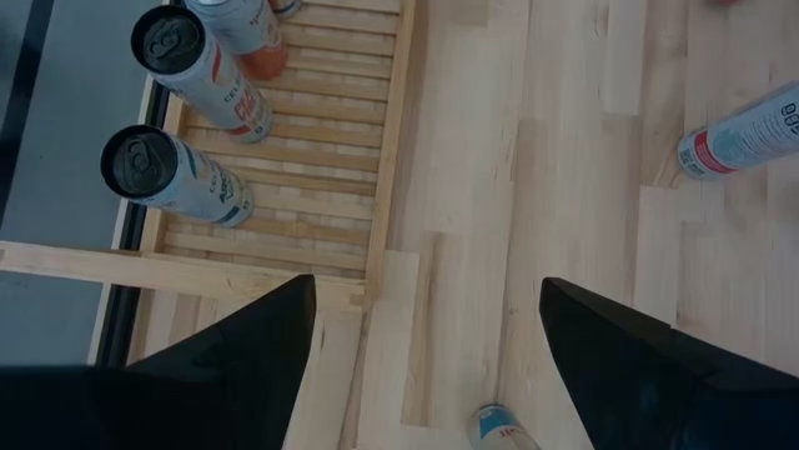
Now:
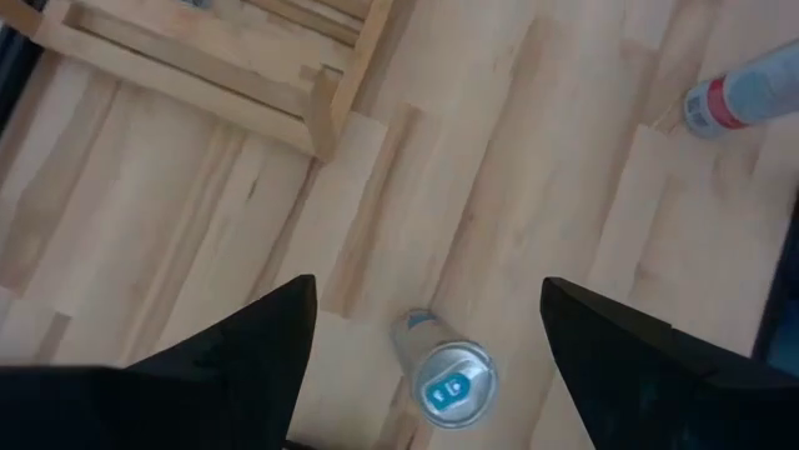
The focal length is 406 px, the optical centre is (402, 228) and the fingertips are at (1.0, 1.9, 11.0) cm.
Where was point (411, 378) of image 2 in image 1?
out of view
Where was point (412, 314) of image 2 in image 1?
[482, 413]
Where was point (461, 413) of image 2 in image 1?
out of view
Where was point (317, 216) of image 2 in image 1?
[380, 351]
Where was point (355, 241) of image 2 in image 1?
[417, 364]
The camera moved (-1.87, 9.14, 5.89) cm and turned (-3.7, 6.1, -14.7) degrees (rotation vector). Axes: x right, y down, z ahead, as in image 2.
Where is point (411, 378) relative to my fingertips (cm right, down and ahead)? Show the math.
In image 1: out of view, so can't triangulate
Depth ≈ 23.8 cm
Right of the camera = (x − centre x) × depth ÷ focal length = (411 − 402) × 23.8 ÷ 406 = 0.5 cm
Down from the camera = (y − centre y) × depth ÷ focal length = (378 − 228) × 23.8 ÷ 406 = 8.8 cm
From the fingertips = (right, down, depth) − fingertips = (0.5, 8.8, 23.8) − (1.0, 1.9, 11.0) = (-0.5, 6.9, 12.8) cm
Between the fingers? no
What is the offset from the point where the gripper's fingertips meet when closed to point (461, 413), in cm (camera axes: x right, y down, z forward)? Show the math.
In image 1: out of view, so can't triangulate
Depth ≈ 22.7 cm
Right of the camera = (x − centre x) × depth ÷ focal length = (461 − 402) × 22.7 ÷ 406 = 3.3 cm
Down from the camera = (y − centre y) × depth ÷ focal length = (413 − 228) × 22.7 ÷ 406 = 10.3 cm
From the fingertips = (right, down, depth) − fingertips = (3.3, 10.3, 22.7) − (1.0, 1.9, 11.0) = (2.3, 8.4, 11.7) cm
Between the fingers? no
